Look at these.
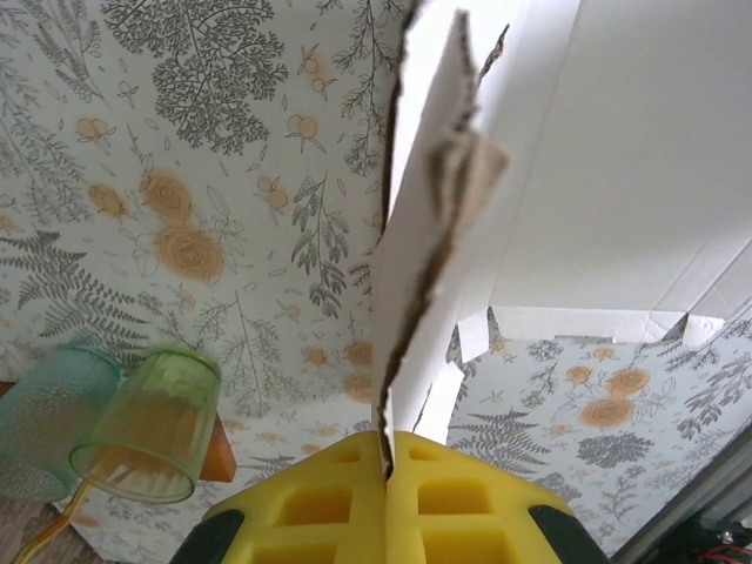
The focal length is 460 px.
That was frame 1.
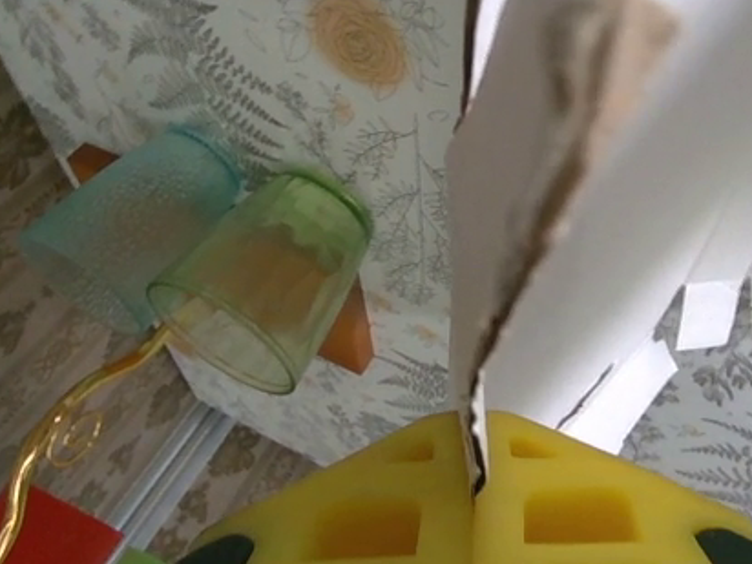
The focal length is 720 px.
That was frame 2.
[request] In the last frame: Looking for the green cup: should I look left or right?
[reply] left
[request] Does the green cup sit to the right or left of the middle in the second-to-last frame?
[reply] left
